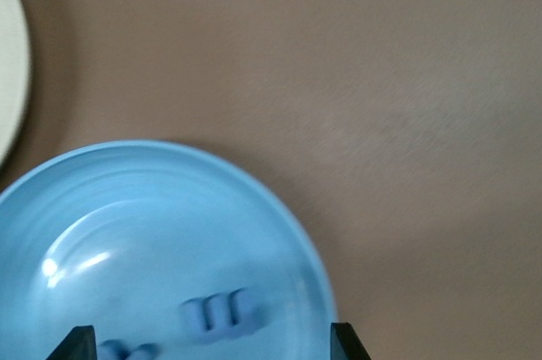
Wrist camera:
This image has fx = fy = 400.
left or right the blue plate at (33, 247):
Left
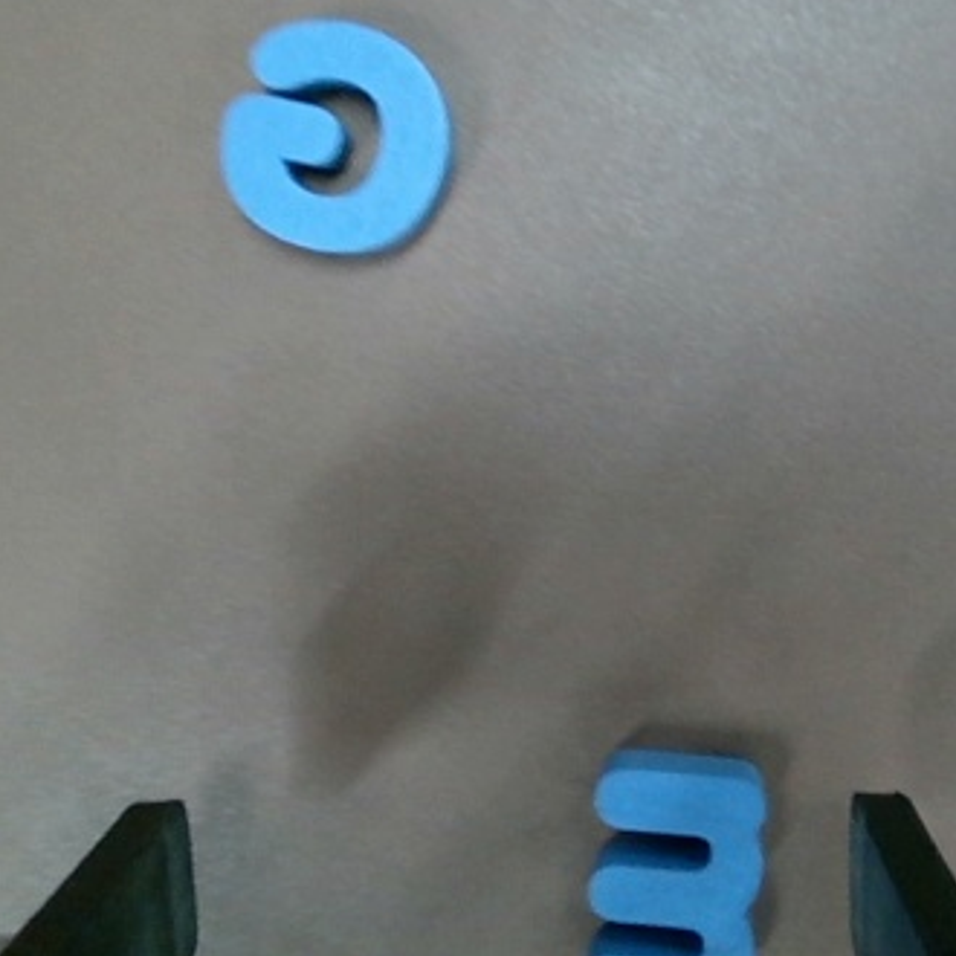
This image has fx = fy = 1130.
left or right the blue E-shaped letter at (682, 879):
Right
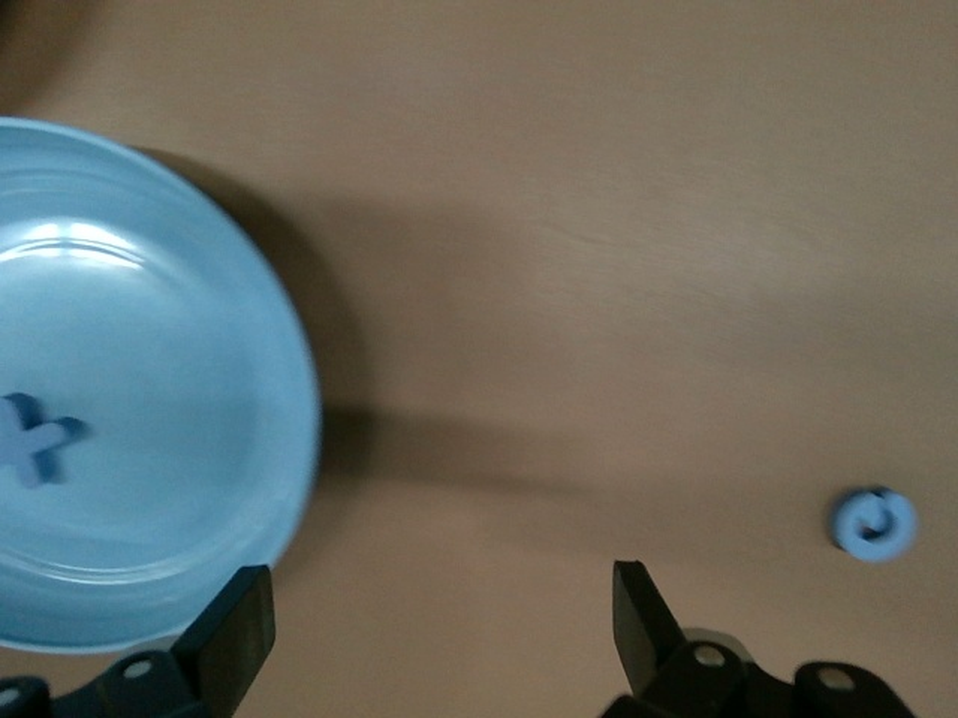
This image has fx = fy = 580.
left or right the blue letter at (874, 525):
Right
